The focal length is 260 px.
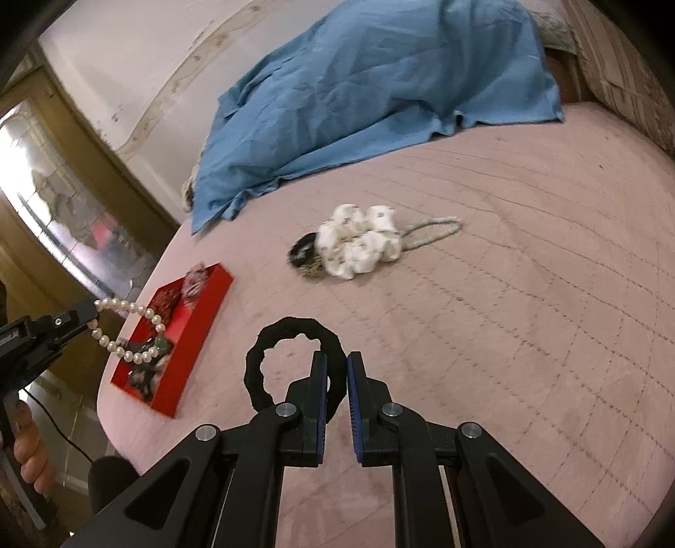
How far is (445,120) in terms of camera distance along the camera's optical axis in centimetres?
37.1

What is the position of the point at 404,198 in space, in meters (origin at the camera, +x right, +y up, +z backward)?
(0.088, 0.115, -0.299)

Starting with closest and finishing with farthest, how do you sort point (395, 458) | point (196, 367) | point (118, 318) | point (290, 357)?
point (395, 458)
point (290, 357)
point (196, 367)
point (118, 318)

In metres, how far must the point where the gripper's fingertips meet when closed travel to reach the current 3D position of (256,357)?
0.04

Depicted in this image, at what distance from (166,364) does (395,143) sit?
1.670ft

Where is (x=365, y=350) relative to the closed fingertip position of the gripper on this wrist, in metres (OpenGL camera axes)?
(0.024, -0.010, -0.070)

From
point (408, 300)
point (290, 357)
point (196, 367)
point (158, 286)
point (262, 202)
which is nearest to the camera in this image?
point (408, 300)

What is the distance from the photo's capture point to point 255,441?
62 millimetres

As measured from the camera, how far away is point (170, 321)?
405 mm

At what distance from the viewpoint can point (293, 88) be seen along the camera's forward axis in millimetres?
427

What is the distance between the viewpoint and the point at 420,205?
0.28 metres

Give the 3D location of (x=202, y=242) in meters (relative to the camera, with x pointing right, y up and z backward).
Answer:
(-0.336, 0.126, -0.600)

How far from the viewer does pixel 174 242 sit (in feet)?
2.59

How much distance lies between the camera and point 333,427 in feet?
0.54

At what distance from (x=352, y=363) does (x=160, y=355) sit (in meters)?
0.29

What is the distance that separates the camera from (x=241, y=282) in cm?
36.4

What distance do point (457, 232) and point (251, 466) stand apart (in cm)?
24.5

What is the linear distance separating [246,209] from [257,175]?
91mm

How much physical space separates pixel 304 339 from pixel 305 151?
0.45 meters

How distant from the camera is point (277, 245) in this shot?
1.231ft

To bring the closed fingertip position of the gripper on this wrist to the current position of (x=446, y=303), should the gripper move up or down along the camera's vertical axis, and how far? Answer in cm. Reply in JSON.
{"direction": "up", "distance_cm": 2.7}

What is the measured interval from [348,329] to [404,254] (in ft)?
0.30

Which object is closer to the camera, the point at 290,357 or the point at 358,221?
the point at 290,357

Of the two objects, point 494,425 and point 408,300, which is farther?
point 408,300

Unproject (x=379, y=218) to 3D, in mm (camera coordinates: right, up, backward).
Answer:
(46, 71, -244)

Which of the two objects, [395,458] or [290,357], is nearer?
[395,458]

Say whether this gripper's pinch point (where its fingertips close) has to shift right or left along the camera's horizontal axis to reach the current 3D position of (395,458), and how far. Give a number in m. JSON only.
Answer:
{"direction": "right", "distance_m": 0.017}
